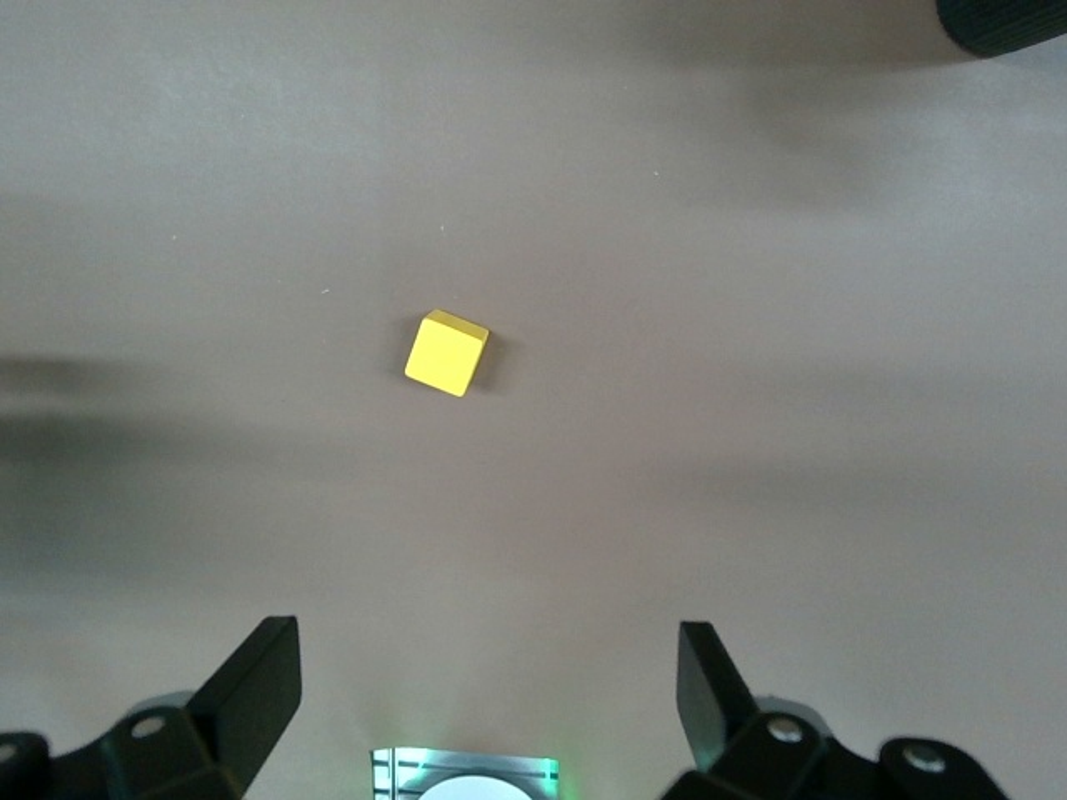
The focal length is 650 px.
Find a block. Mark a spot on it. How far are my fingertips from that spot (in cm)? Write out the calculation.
Where the fingertips would meet: pixel (495, 637), depth ≈ 16.4 cm
Block: pixel (447, 354), depth ≈ 50.3 cm
Forward = object depth - fingertip depth = 50.3 - 16.4 = 33.9 cm
Right of the fingertips ≈ -5.9 cm
Down from the fingertips ≈ -9.7 cm
Total distance = sqrt(forward^2 + right^2 + down^2) = sqrt(33.9^2 + (-5.9)^2 + (-9.7)^2) = 35.8 cm
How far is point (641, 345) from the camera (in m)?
0.545
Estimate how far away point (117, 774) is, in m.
0.097
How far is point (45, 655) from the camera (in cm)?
66.0
